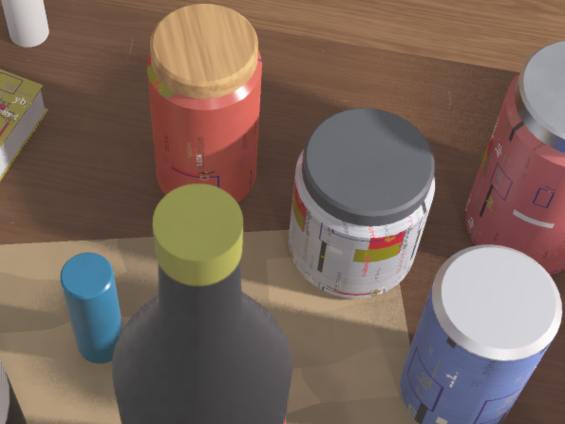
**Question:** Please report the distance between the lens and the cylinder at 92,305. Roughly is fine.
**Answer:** It's about 59 cm away.

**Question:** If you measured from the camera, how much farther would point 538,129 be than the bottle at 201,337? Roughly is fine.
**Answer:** Point 538,129 is 19 cm farther back.

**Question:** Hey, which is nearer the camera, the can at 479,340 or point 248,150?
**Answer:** The can at 479,340 is in front.

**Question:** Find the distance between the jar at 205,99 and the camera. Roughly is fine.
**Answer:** That's 61 cm.

